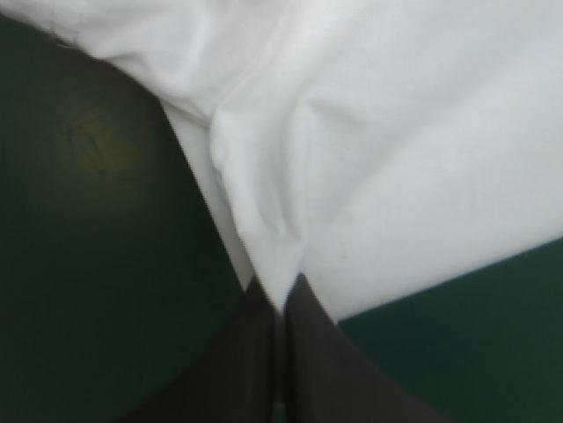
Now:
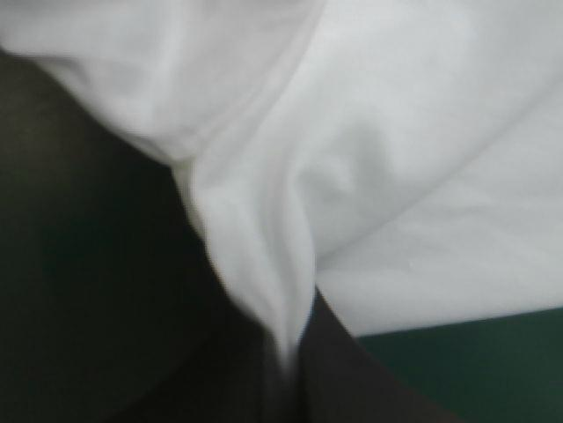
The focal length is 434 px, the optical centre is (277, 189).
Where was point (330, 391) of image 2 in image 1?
on the gripper
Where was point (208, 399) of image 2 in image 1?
on the gripper
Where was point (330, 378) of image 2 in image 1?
on the gripper
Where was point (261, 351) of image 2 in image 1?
on the gripper
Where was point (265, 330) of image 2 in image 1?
on the gripper
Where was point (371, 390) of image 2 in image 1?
on the gripper
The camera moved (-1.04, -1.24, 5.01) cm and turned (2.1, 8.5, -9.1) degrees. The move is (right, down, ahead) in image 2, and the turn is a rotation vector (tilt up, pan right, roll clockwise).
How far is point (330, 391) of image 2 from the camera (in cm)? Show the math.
Same point in image 1: it moves with the camera, so can't triangulate
Depth ≈ 6.6 cm
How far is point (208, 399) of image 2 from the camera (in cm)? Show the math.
Same point in image 1: it moves with the camera, so can't triangulate
Depth ≈ 6.4 cm
